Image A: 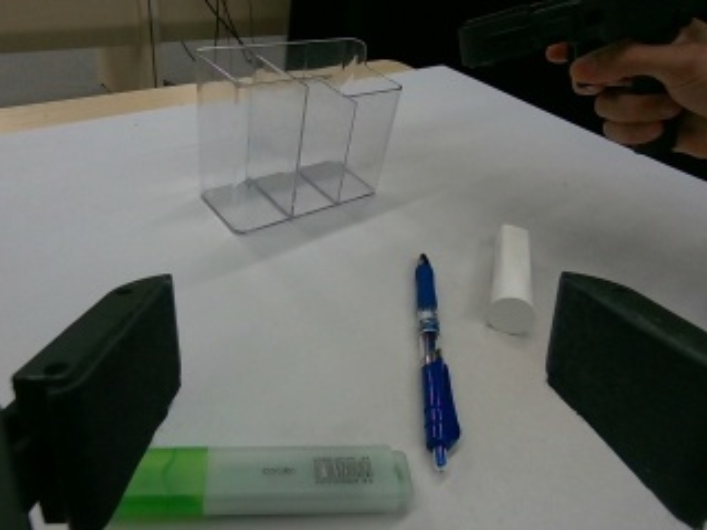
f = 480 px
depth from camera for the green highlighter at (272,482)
0.176 m
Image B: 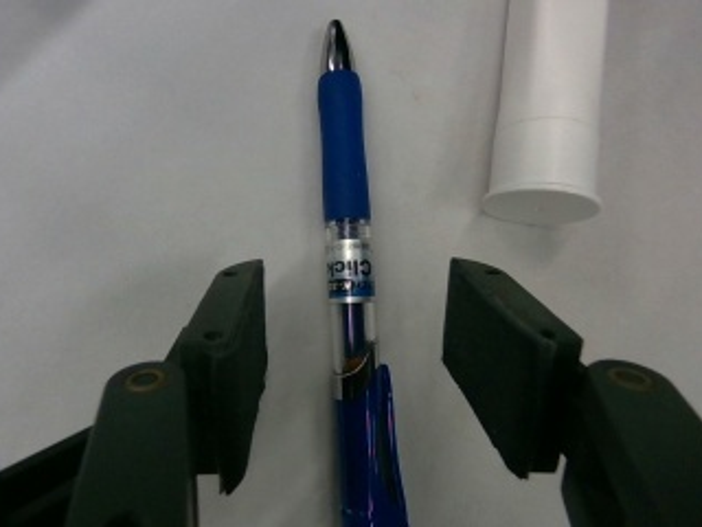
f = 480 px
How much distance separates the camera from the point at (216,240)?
0.120 m
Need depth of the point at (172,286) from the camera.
0.117 m
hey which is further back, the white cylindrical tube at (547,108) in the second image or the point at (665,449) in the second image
the white cylindrical tube at (547,108) in the second image
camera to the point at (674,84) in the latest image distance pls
0.146 m
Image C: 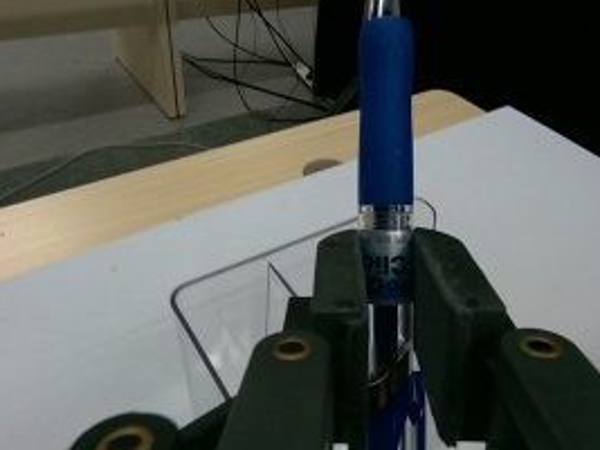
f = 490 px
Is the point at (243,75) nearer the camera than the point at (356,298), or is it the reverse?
the point at (356,298)
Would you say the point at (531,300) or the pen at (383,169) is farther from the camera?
the point at (531,300)
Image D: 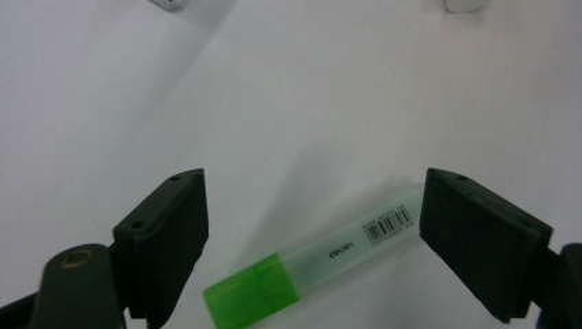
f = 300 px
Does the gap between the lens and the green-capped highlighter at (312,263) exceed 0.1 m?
yes
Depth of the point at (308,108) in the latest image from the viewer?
0.168 m
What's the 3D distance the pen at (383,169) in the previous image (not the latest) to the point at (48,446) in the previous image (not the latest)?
0.234 m
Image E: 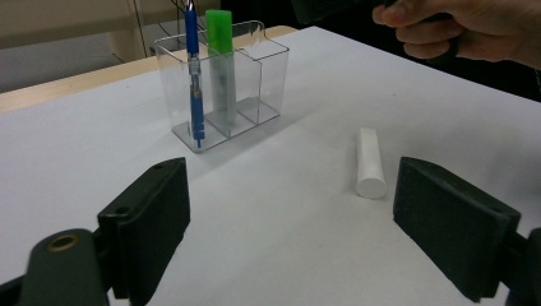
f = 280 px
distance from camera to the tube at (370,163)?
0.264 m
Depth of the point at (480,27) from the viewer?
0.229 m
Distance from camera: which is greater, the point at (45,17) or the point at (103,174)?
the point at (45,17)
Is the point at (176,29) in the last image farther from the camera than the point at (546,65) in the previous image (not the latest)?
yes
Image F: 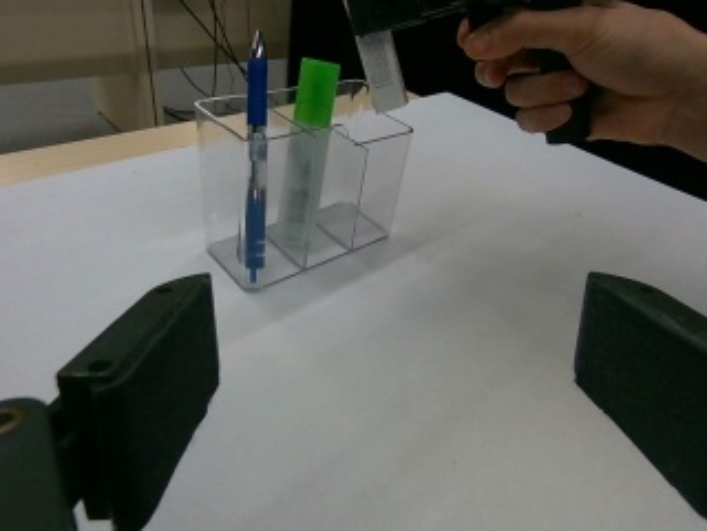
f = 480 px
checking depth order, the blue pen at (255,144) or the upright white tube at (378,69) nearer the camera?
the blue pen
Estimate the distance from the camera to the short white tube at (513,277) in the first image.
0.291 m
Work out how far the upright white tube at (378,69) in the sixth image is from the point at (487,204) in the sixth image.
0.187 m
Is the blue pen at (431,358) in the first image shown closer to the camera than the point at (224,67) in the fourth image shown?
no
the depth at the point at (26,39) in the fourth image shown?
0.182 m
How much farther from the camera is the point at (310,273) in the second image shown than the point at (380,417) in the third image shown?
0.036 m
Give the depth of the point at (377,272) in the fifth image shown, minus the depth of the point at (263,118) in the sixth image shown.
-0.072 m
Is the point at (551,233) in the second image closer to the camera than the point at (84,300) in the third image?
yes
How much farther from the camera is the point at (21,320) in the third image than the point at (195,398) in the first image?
0.078 m
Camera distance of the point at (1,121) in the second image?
0.115 m
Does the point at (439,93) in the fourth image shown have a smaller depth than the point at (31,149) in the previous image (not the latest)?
yes
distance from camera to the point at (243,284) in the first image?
0.277 m
